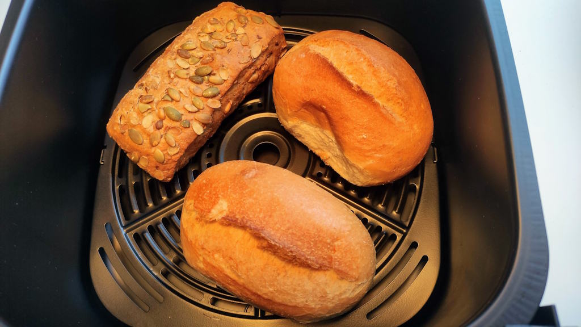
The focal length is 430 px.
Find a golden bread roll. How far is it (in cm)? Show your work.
Pixel: (276, 240)
Opposite edges: (185, 195), (368, 288)
Size in the image = √((368 − 185)² + (288 − 195)²) = 205 px
True size ≈ 10.6 cm
Distance from the camera = focal length × true size ÷ size in the image = 430 × 10.6 ÷ 205 = 22.2 cm
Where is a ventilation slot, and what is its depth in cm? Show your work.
Pixel: (130, 265)
Opposite edges: (105, 224), (160, 302)
Size in the image = √((160 − 105)² + (302 − 224)²) = 95 px
True size ≈ 5.9 cm
Distance from the camera = focal length × true size ÷ size in the image = 430 × 5.9 ÷ 95 = 26.7 cm
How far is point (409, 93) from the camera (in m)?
0.247
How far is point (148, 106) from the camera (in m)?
0.265
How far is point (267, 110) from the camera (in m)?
0.308
